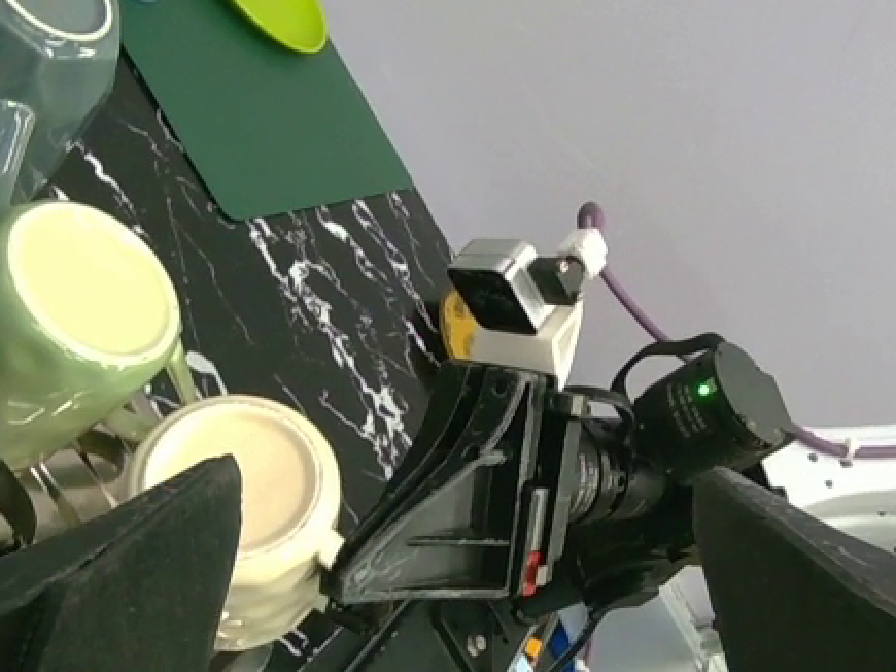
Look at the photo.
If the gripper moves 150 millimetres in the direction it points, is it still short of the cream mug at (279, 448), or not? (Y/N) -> N
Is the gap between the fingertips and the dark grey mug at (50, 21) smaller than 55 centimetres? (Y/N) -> Y
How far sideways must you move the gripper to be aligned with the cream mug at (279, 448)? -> 0.081 metres left
